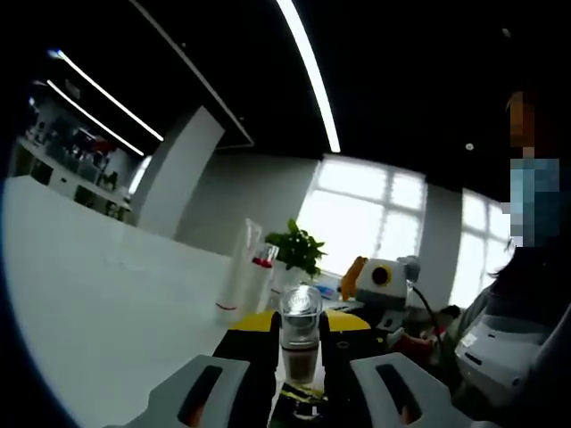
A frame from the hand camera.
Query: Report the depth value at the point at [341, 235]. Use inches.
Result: 96.8 inches
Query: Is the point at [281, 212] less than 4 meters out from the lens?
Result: yes
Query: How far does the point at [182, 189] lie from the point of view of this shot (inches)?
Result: 97.1 inches
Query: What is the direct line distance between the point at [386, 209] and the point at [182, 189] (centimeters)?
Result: 296.9 centimeters
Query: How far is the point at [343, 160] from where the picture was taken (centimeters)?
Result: 281.0 centimeters
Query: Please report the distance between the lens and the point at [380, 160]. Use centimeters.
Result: 261.3 centimeters
